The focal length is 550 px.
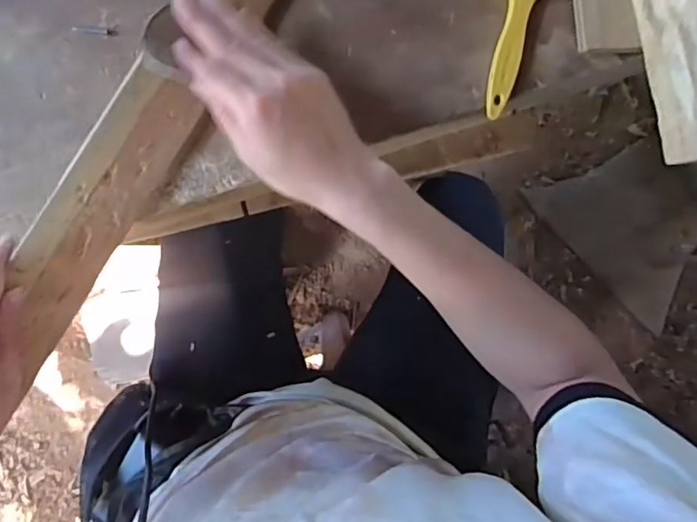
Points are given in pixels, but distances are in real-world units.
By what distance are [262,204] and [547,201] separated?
0.836 m

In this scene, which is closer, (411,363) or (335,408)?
(335,408)

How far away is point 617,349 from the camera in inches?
48.19

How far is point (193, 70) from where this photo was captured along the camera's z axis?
1.221 feet

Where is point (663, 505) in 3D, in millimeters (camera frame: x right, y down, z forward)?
(159, 123, 315)

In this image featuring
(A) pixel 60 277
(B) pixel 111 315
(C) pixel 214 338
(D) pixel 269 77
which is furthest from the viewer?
(B) pixel 111 315

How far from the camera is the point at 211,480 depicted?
0.433 meters

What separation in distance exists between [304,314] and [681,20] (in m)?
0.892

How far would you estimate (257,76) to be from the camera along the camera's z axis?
361 mm

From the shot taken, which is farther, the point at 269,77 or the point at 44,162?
the point at 44,162

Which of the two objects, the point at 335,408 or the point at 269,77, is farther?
the point at 335,408

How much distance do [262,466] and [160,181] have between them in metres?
0.235

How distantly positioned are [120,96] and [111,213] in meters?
0.089

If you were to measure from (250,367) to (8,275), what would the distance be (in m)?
0.299

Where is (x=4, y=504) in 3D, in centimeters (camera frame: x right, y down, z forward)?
(-73.2, 51.1, 117.3)

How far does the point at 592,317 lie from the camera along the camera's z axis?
1224 mm

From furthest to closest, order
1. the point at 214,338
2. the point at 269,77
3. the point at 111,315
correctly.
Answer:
the point at 111,315 → the point at 214,338 → the point at 269,77

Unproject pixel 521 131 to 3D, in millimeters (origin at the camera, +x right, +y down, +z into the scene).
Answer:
(367, -284, 1205)

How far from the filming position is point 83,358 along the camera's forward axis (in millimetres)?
1154

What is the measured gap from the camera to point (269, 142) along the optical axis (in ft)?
1.190

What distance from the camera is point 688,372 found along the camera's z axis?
1.203 m

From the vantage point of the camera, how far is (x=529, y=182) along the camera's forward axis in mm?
1203

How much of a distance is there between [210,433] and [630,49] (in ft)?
1.637
